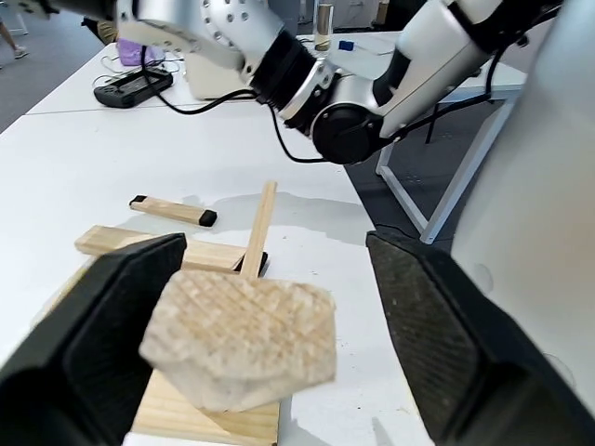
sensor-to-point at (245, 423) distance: 198 mm.
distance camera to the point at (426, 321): 66 mm.
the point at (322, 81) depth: 298 mm.
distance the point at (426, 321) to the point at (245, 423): 184 mm.
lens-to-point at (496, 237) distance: 229 mm.
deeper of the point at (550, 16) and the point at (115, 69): The point at (115, 69).
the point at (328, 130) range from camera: 308 mm.
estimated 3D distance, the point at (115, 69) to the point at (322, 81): 767 mm.
